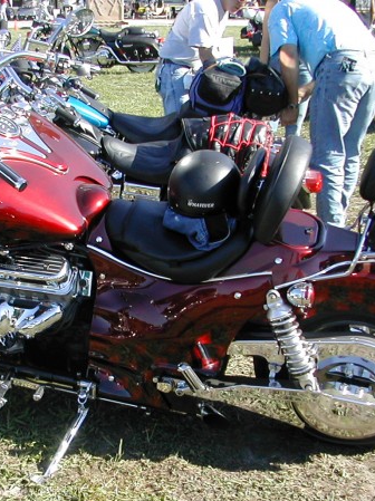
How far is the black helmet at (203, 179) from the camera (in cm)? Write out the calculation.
Edges: (168, 182), (239, 182)
True size ~ 26.3 cm
Apparent size = 239 - 168 = 71 px
Focal length ~ 670 px
Depth = focal length * true size / apparent size = 670 * 26.3 / 71 = 248.2 cm
